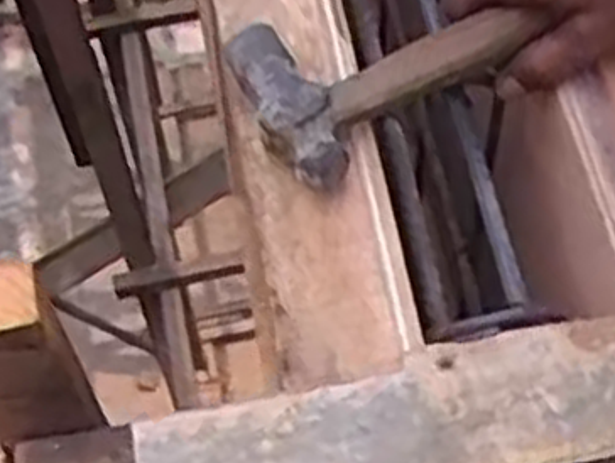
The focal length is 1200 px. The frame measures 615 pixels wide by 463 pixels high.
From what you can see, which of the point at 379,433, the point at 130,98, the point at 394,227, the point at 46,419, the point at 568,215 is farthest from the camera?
the point at 130,98

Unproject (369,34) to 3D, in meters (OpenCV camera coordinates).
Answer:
(0.036, -0.116, 0.708)

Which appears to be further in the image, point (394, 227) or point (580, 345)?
point (394, 227)

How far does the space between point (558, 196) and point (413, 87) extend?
14.5 cm

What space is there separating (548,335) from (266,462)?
138mm

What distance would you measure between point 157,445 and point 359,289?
12.0 centimetres

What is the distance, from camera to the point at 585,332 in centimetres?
53.8

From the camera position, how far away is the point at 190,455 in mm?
516

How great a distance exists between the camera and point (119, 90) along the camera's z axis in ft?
7.981

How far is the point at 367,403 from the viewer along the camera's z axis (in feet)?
1.716

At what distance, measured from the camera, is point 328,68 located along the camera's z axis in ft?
2.086

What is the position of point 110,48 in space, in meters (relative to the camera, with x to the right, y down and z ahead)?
(-0.387, -0.361, 2.396)

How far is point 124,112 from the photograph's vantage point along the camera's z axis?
2.445m

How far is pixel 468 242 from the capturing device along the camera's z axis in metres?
0.823

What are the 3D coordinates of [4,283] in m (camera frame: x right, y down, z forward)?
(-0.202, 0.035, 0.815)

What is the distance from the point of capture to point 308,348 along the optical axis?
55.2 cm

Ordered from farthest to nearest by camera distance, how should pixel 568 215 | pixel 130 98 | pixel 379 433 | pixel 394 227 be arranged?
pixel 130 98
pixel 568 215
pixel 394 227
pixel 379 433

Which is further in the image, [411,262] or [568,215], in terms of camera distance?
[568,215]

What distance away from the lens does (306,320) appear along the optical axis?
1.836ft

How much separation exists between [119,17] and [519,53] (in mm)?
1878

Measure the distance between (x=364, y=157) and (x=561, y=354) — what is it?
0.469ft

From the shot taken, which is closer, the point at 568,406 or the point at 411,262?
the point at 568,406

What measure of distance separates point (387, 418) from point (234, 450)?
67mm
